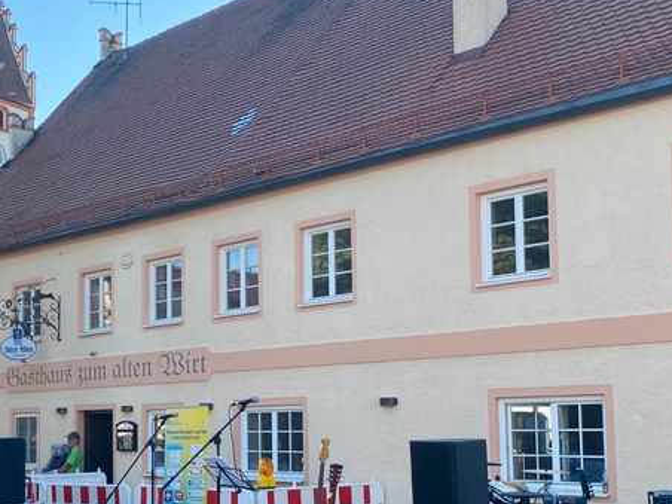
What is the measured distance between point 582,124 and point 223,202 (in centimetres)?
619

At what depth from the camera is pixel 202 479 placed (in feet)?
43.6

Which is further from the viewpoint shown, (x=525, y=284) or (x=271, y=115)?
(x=271, y=115)

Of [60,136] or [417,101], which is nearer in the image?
[417,101]

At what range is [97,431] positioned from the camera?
1928cm

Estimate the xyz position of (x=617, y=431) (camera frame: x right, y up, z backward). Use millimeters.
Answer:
(3129, -2023, -12170)

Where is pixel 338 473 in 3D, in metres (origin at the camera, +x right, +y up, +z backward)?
(0.02, -1.56, -7.43)

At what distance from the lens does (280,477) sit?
1542cm

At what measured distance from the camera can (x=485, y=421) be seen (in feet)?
43.5

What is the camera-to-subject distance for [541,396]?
1284cm

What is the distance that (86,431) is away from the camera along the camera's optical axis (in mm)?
19368

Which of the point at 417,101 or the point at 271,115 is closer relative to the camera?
the point at 417,101

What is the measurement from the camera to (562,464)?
12.6 meters

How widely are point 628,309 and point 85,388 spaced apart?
10.7 meters

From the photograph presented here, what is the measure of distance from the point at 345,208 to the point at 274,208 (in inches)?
58.6

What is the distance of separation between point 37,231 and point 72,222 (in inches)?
49.0

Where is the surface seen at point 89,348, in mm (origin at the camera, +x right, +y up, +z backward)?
(-4563, -1777, -19321)

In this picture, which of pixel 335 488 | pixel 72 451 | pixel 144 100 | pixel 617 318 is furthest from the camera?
pixel 144 100

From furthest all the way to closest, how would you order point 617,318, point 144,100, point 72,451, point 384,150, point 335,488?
point 144,100, point 72,451, point 384,150, point 617,318, point 335,488

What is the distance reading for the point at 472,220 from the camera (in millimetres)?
13769

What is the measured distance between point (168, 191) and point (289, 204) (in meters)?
3.21

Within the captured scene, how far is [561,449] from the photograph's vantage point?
41.6 ft

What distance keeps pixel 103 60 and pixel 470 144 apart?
1576cm
